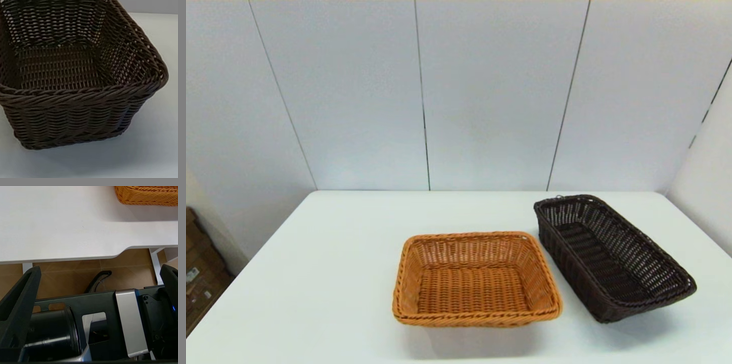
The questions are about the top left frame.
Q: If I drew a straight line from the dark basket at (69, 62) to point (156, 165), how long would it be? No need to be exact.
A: about 25 cm
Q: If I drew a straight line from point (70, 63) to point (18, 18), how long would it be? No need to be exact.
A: about 11 cm
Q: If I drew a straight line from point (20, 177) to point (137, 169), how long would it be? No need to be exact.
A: about 13 cm
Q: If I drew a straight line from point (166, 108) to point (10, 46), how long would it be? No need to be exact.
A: about 26 cm
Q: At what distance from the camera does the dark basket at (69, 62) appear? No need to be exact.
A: about 55 cm
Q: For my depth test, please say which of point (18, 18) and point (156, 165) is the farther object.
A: point (18, 18)
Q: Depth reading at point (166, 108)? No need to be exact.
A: about 46 cm
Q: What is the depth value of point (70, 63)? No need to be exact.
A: about 55 cm
